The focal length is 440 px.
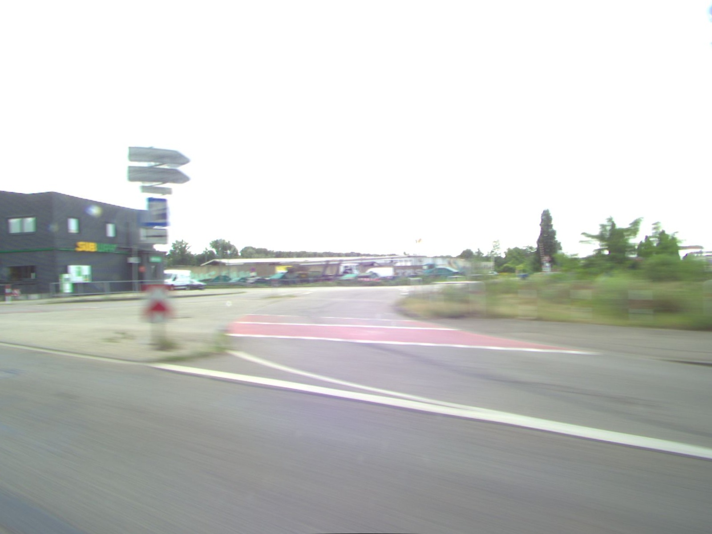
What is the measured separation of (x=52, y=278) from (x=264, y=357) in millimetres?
31384

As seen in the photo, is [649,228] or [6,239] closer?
[6,239]

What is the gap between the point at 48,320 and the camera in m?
15.6

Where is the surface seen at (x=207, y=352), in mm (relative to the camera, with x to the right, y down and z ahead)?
(-2694, 1493, 7943)

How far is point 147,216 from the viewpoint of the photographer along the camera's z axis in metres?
8.93

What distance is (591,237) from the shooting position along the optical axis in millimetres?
38754

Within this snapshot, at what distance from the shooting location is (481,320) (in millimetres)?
12868

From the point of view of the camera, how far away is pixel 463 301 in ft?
45.5

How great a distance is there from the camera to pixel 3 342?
1023cm

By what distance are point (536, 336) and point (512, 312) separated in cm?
317

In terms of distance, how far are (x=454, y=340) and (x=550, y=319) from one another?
13.3ft

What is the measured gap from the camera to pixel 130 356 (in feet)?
27.3

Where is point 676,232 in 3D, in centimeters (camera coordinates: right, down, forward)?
(2840, -289, 3818)

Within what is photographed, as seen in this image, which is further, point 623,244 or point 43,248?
point 623,244

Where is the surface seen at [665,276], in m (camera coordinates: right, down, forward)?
(21.07, 0.62, 29.36)

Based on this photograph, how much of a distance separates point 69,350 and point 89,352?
552 millimetres

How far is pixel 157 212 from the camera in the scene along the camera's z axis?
900 cm

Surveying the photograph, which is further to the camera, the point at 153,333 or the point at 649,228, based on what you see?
the point at 649,228

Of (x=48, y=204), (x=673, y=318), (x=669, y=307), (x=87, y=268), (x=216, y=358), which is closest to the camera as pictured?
(x=216, y=358)

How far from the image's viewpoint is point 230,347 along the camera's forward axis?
873 centimetres

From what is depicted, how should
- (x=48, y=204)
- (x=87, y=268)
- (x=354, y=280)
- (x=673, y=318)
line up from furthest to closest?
(x=354, y=280) > (x=87, y=268) > (x=48, y=204) > (x=673, y=318)

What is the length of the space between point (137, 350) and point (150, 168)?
138 inches

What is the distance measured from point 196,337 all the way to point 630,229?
3716 cm
